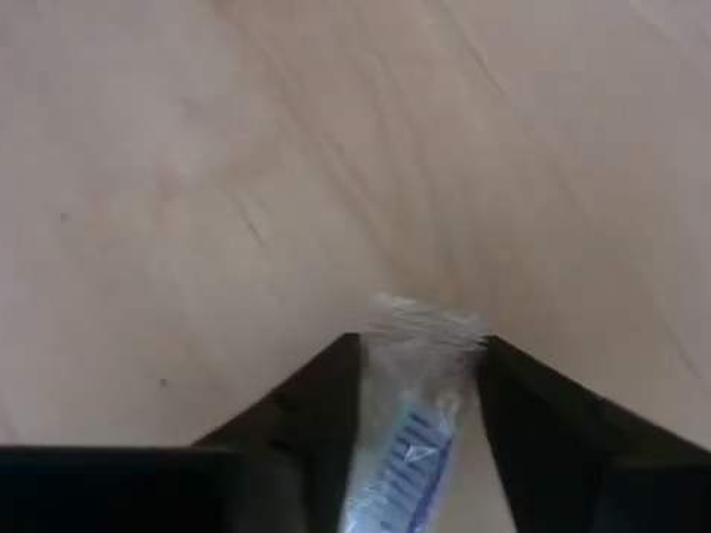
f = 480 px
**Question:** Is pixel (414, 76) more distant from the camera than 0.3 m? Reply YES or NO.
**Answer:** NO

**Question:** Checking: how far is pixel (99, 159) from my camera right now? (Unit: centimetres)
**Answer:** I'd say 11.9 cm.

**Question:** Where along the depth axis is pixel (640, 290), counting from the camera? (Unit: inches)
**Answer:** It's roughly 4.2 in from the lens.

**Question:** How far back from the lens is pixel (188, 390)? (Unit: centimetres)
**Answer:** 11.4 cm or so.

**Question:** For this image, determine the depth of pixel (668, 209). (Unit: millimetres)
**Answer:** About 106 mm from the camera.

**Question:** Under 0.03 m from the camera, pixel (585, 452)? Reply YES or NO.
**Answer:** NO

